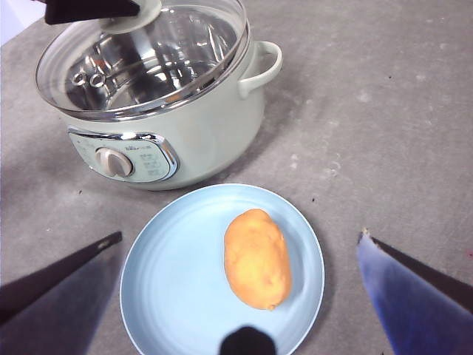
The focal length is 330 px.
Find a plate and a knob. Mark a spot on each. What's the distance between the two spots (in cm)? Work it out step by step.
Plate: at (181, 308), depth ~ 32.8 cm
Knob: at (114, 162), depth ~ 34.7 cm
Difference in the image plane ~ 16.2 cm
Depth difference = 34.7 - 32.8 = 1.9 cm
Total distance = sqrt(difference in the image plane**2 + depth difference**2) = sqrt(16.2**2 + 1.9**2) = 16.3 cm
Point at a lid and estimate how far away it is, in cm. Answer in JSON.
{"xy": [99, 72], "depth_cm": 44.0}
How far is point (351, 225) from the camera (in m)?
0.358
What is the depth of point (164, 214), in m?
0.377
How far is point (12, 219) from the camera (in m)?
0.434
